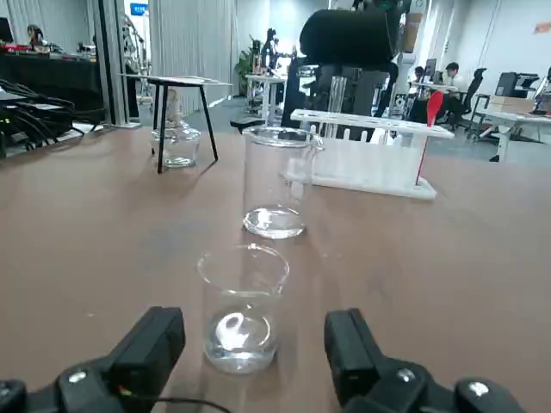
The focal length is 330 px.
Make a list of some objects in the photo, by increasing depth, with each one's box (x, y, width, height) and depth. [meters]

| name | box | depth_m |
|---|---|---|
| clear glass beaker | [197, 243, 92, 130] | 0.263 |
| clear glass beaker | [244, 126, 78, 113] | 0.305 |
| red spoon | [416, 91, 27, 94] | 0.483 |
| white test tube rack | [291, 109, 164, 91] | 0.493 |
| black office chair | [282, 0, 129, 128] | 1.348 |
| cardboard box | [404, 13, 20, 40] | 2.014 |
| white desk | [477, 109, 74, 53] | 2.053 |
| cardboard box | [488, 96, 47, 18] | 2.314 |
| white desk | [246, 75, 41, 51] | 4.943 |
| green potted plant | [235, 38, 26, 58] | 5.703 |
| black office chair | [436, 68, 50, 61] | 5.842 |

